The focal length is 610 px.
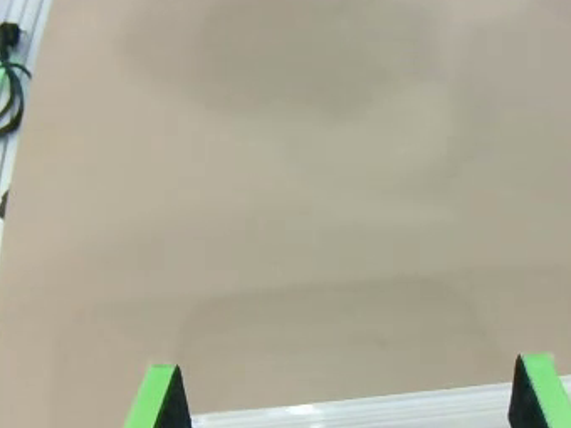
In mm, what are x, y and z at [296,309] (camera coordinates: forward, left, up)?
(476, -8, -75)

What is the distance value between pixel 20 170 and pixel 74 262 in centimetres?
12.6

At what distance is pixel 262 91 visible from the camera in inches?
22.40

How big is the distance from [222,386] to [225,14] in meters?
0.378

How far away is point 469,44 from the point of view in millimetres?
567

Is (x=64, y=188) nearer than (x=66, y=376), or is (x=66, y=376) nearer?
(x=66, y=376)

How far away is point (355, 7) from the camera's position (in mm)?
602

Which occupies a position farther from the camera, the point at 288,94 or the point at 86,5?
the point at 86,5

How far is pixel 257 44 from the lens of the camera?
59.5cm

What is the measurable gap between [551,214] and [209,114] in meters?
0.320

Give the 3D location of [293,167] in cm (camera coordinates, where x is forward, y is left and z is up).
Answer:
(53.1, -0.6, 4.1)

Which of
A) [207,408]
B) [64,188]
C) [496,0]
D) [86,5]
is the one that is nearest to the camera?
[207,408]

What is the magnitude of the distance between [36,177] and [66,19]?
20.7 cm

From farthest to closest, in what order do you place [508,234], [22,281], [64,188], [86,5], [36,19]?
[36,19]
[86,5]
[64,188]
[22,281]
[508,234]

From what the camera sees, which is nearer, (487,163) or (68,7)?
(487,163)

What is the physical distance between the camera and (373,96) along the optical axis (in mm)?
552

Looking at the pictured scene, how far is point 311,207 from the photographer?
0.512 m

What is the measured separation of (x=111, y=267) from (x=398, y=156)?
0.265 meters

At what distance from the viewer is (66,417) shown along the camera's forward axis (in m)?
0.460

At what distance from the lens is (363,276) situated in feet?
1.577

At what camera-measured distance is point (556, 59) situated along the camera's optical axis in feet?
1.798

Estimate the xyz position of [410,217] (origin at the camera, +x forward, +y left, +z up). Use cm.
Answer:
(49.6, -10.2, -0.3)

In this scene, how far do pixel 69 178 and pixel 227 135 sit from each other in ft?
0.513
